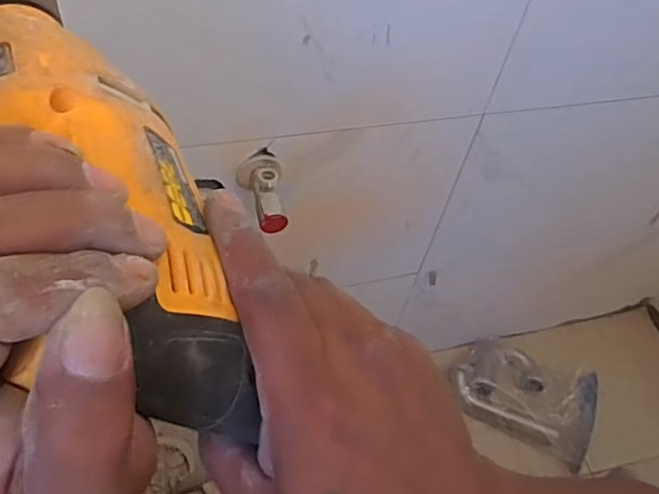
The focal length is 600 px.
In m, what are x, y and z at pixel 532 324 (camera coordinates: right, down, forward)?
(0.402, 0.154, 1.203)

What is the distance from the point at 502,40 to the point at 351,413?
515mm

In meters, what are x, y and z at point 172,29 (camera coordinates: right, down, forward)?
(-0.120, -0.167, 0.463)

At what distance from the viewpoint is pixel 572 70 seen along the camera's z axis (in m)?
0.955

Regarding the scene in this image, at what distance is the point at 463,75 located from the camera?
624 mm

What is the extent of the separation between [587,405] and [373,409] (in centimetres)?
102.6

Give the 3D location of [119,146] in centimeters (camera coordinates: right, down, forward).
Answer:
(-7.1, -3.4, 20.5)

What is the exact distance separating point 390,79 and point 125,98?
1.310ft

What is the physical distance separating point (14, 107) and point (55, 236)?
0.073m

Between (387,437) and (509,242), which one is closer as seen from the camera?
(387,437)

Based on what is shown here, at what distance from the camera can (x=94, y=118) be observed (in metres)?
0.209

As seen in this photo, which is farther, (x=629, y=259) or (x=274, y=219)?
(x=629, y=259)

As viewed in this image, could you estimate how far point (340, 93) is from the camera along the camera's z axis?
1.906 ft

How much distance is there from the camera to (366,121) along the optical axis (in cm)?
62.5

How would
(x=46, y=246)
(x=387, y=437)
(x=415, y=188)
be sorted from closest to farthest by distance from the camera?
(x=46, y=246) < (x=387, y=437) < (x=415, y=188)

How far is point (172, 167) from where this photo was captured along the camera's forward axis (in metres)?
0.224

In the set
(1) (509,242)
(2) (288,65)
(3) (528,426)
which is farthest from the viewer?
(1) (509,242)

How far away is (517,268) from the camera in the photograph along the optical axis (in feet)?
3.857

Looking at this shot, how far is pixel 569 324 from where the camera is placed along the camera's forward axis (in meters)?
1.191

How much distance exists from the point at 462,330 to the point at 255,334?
1098 millimetres

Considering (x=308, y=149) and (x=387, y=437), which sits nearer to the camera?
(x=387, y=437)

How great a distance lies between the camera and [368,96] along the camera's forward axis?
599 mm

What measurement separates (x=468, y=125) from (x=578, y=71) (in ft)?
1.242
